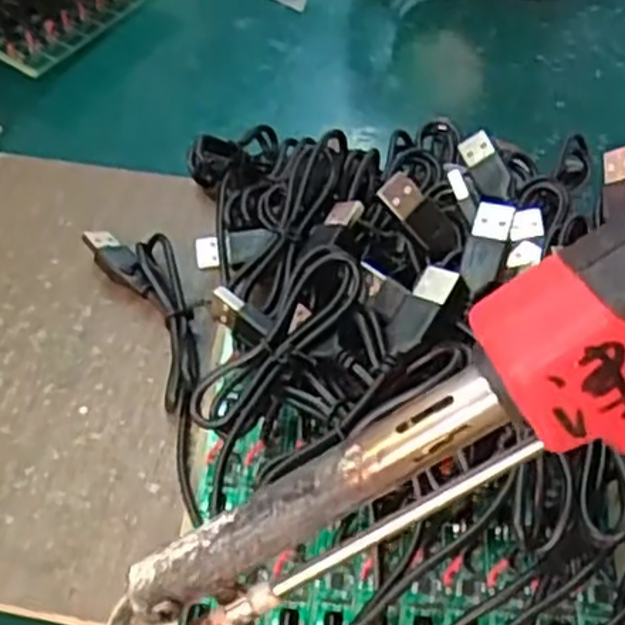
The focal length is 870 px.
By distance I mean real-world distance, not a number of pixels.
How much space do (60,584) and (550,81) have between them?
14.31 inches

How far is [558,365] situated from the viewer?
15.3 centimetres

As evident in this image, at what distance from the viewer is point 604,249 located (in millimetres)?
161

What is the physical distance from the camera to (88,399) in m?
0.318

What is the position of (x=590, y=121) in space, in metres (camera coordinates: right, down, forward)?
(0.147, -0.101, 0.462)

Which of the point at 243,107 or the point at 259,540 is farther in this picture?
the point at 243,107

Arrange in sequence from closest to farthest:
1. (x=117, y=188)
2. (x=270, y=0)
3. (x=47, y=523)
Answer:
1. (x=47, y=523)
2. (x=117, y=188)
3. (x=270, y=0)

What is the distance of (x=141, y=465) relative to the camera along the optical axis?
0.983 feet

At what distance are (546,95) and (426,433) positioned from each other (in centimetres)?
35.1

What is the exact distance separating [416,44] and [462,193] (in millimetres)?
251

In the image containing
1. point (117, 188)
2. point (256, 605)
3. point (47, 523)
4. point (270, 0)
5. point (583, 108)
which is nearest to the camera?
point (256, 605)

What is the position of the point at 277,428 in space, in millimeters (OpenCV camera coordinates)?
(-12, 41, 305)

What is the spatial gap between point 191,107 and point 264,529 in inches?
13.74

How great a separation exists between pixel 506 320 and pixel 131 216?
0.798ft

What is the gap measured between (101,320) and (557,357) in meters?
0.226

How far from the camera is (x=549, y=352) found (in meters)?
0.153

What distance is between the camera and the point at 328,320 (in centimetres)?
29.2

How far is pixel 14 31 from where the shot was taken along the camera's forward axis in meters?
0.507

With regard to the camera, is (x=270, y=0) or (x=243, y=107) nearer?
(x=243, y=107)

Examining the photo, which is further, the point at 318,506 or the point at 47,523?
the point at 47,523

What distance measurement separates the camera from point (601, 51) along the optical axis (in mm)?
501

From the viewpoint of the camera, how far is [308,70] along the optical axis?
492 millimetres

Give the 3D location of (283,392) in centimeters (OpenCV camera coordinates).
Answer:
(-1.0, 2.7, 29.3)
